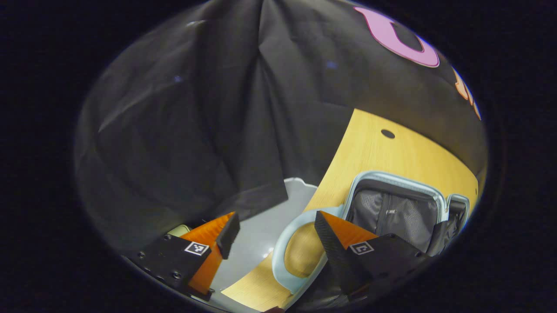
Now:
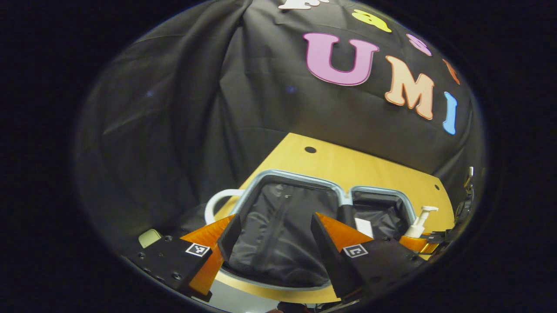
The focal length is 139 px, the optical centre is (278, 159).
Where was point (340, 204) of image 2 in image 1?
[438, 220]
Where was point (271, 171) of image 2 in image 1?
[371, 174]
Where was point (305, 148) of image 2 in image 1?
[382, 132]
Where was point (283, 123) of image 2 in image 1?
[348, 96]
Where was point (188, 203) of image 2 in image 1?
[226, 193]
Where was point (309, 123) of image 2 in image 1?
[379, 99]
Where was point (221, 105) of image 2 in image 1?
[264, 73]
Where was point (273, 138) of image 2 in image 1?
[334, 115]
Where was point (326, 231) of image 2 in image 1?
on the gripper
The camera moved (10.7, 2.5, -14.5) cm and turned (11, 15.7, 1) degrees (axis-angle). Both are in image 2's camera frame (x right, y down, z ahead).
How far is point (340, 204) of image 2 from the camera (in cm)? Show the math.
In image 1: (438, 220)
Lens distortion: too large to triangulate
Depth by eye ≈ 27.3 cm
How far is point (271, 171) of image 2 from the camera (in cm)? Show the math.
In image 1: (371, 174)
Lens distortion: too large to triangulate
Depth by eye ≈ 34.0 cm
